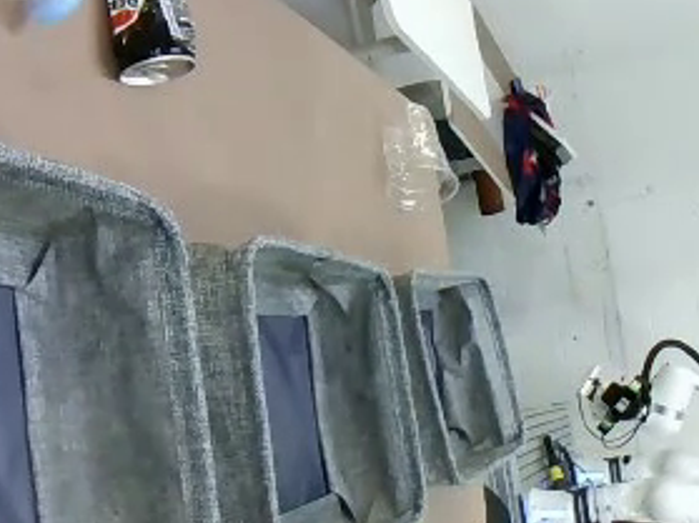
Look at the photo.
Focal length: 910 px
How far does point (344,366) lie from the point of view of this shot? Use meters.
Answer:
0.784 meters
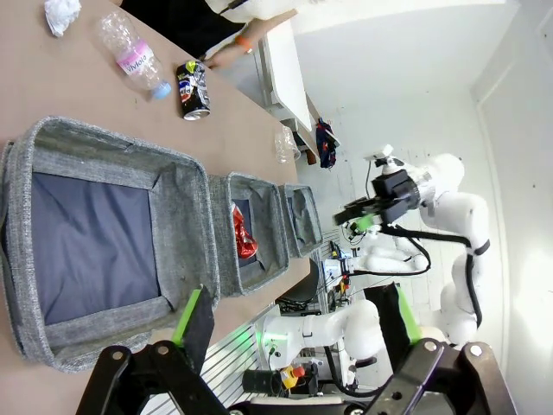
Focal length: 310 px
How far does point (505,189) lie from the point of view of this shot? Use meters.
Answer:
2.844 meters
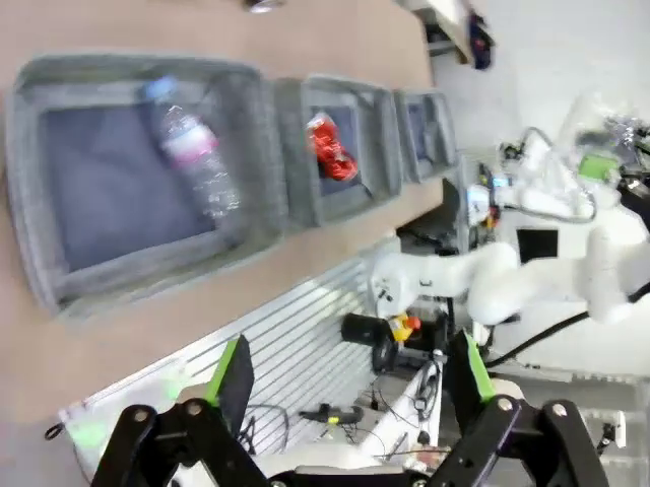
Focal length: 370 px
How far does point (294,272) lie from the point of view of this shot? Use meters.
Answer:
0.582 meters
